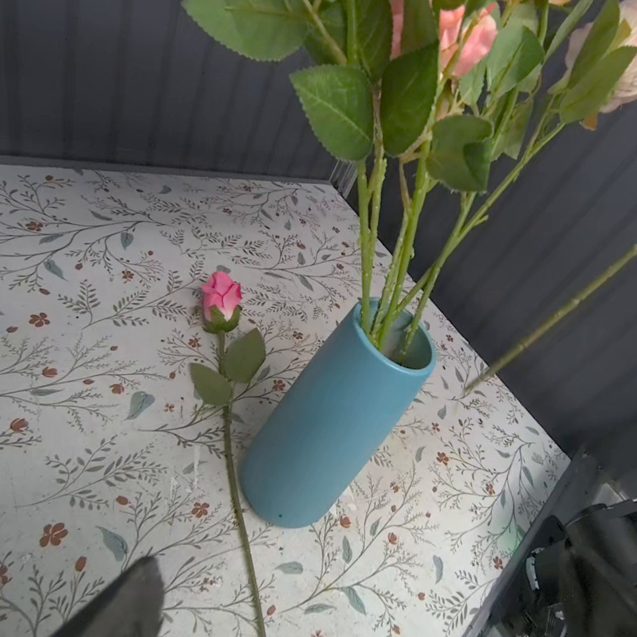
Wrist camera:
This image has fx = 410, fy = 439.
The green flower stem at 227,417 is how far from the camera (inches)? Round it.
about 17 in
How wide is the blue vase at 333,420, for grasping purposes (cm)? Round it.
about 8 cm
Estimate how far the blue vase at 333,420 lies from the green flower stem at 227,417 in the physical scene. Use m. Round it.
about 0.17 m
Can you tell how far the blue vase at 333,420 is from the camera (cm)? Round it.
about 30 cm
